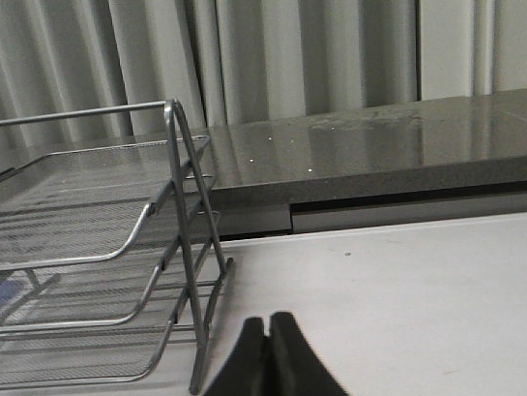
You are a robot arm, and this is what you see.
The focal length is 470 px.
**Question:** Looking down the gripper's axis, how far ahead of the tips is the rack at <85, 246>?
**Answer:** Looks like 12 inches.

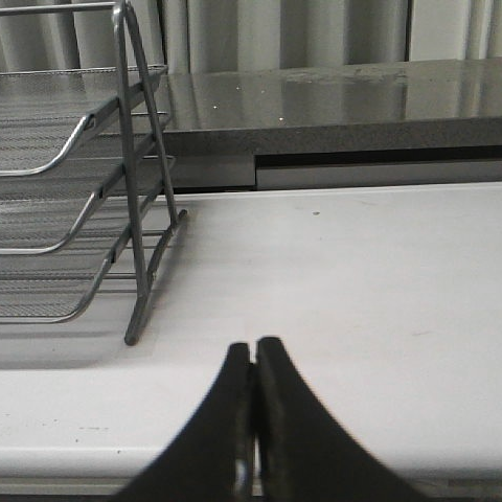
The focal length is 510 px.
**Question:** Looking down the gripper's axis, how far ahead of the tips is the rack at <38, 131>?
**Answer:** Looks like 15 inches.

